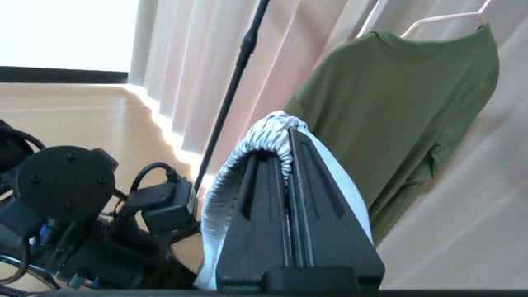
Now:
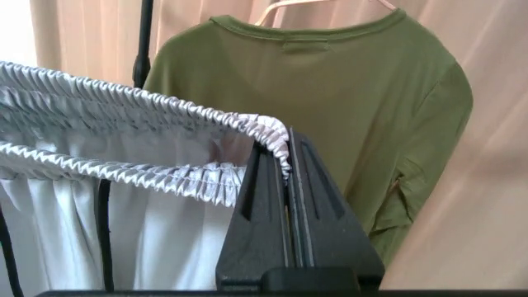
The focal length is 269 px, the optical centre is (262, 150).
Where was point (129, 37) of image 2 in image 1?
[238, 12]
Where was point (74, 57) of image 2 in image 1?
[185, 21]
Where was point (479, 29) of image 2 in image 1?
out of view
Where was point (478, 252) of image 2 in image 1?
[516, 267]
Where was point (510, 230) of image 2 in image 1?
out of view
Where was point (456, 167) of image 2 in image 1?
[516, 184]
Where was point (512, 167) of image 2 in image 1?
out of view
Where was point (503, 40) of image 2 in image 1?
out of view
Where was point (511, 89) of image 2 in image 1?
out of view
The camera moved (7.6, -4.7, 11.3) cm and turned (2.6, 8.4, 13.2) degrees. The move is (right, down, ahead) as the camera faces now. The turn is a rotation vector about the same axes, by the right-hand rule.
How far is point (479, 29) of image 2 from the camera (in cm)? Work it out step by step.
Same point in image 1: out of view, so can't triangulate
Estimated depth ≈ 41.7 cm
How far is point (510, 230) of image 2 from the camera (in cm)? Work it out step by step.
Same point in image 1: out of view, so can't triangulate
Estimated depth ≈ 48.4 cm
